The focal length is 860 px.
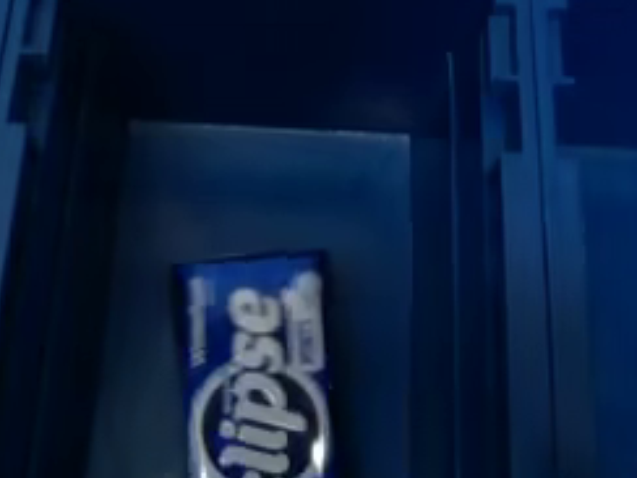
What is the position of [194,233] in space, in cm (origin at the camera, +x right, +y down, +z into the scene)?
(-3.4, -0.1, 22.8)

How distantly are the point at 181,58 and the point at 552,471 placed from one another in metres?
0.125

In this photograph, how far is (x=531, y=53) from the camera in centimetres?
16.4

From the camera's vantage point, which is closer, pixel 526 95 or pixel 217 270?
pixel 526 95

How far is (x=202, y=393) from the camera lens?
0.192m

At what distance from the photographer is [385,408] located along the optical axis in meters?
0.217

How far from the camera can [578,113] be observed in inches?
8.84

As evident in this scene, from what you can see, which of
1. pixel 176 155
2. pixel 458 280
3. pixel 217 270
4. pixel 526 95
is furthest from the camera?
pixel 176 155

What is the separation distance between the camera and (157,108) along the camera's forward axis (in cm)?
22.8

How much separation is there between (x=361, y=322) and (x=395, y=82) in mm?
62

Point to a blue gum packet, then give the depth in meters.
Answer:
[259, 432], 0.190 meters

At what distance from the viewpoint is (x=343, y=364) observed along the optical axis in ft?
0.723

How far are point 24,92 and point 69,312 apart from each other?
0.052 metres

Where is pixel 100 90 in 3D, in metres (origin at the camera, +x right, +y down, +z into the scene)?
(-0.053, -0.036, 0.201)

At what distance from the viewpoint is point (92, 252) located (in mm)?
204

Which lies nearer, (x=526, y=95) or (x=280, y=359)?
(x=526, y=95)

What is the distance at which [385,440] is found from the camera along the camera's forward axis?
21.5 cm

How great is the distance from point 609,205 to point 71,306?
145mm
